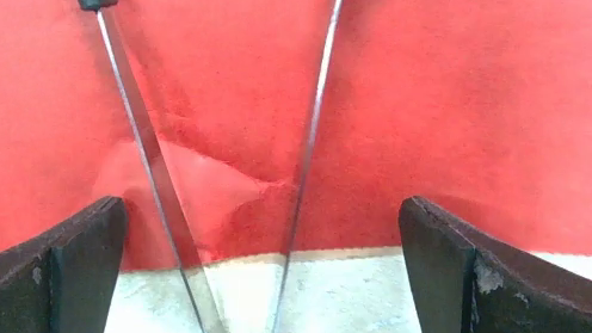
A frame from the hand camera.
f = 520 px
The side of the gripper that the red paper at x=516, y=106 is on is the right.
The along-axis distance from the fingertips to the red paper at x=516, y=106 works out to 2.7 cm.
